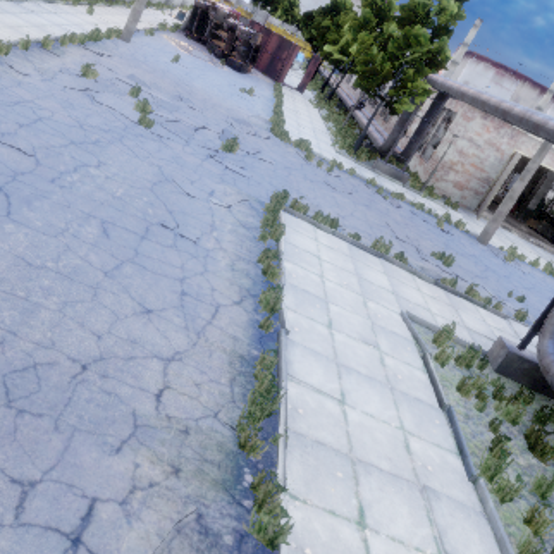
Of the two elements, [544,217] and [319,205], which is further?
[544,217]

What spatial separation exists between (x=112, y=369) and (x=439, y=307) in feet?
31.2

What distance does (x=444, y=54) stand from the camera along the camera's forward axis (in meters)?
25.2

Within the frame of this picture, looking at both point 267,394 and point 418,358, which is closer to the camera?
point 267,394

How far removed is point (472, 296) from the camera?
625 inches

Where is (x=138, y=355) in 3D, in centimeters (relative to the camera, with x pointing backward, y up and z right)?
(-704, -89, -170)

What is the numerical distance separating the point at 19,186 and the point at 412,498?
290 inches

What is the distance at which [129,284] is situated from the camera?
322 inches

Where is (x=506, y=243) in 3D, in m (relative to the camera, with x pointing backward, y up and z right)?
(-26.80, 1.81, 11.10)

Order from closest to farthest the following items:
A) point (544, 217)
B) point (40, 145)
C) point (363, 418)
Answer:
point (363, 418), point (40, 145), point (544, 217)

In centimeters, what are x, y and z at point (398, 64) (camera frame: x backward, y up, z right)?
(-2515, 1030, 586)

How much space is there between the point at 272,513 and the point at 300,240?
805 cm

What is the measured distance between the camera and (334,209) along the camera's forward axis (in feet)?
56.0

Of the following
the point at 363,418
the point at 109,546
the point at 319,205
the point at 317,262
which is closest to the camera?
the point at 109,546

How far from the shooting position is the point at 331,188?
62.9 feet

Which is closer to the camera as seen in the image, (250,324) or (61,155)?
(250,324)

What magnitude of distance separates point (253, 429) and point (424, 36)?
23.3m

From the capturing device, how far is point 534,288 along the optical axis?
2118 cm

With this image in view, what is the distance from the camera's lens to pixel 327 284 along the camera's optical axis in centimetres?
1178

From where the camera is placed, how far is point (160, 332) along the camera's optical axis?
25.0 feet

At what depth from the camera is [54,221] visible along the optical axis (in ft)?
28.1

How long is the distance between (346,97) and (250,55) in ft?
38.0

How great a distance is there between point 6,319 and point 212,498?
118 inches
